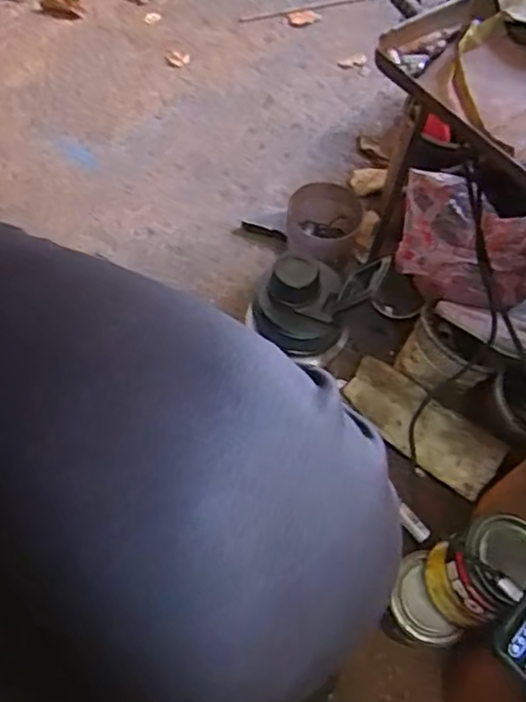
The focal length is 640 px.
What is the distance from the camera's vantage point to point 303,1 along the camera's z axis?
3.238ft

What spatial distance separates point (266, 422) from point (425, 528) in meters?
0.49

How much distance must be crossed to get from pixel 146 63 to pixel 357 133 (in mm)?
320

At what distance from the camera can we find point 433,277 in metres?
0.64

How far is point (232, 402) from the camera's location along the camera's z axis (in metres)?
0.15

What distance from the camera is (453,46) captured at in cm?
40.8

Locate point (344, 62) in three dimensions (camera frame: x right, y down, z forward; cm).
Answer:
(11.8, -41.4, 93.0)

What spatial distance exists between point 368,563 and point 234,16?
986 millimetres

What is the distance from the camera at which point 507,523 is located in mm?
476

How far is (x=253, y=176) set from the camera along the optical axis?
839mm

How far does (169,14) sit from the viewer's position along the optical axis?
97.4cm

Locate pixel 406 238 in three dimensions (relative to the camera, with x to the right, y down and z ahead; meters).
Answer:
(0.137, -0.107, 0.612)

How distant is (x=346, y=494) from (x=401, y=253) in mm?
499

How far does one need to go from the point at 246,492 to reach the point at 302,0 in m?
1.02

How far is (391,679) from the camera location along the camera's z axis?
1.789 ft

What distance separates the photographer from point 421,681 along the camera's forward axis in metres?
0.55

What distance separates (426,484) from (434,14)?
0.41 m

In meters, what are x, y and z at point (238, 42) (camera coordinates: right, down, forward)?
(-0.035, -0.453, 0.951)
